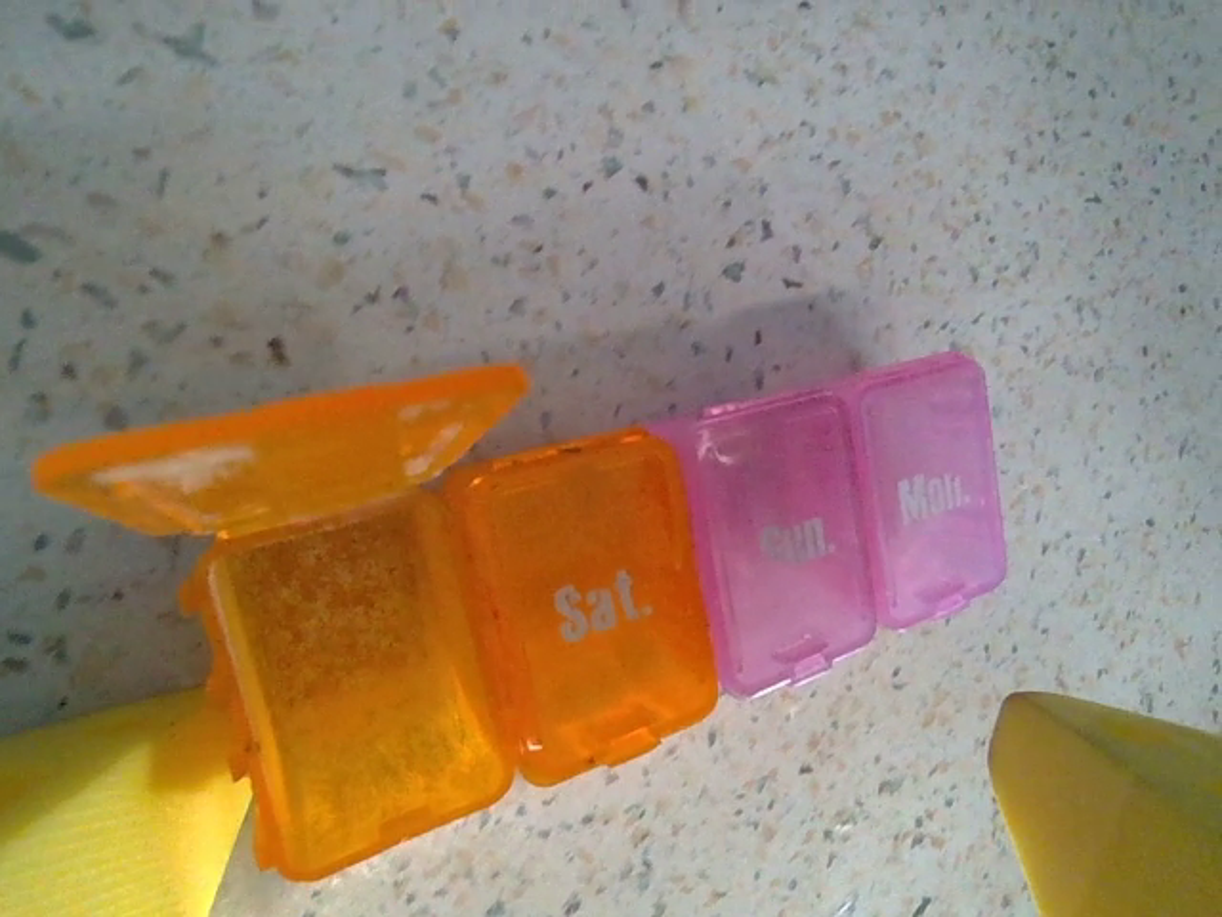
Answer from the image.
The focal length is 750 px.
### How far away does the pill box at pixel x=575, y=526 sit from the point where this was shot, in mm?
Its depth is about 91 mm.

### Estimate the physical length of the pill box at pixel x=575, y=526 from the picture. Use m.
Around 0.040 m long.

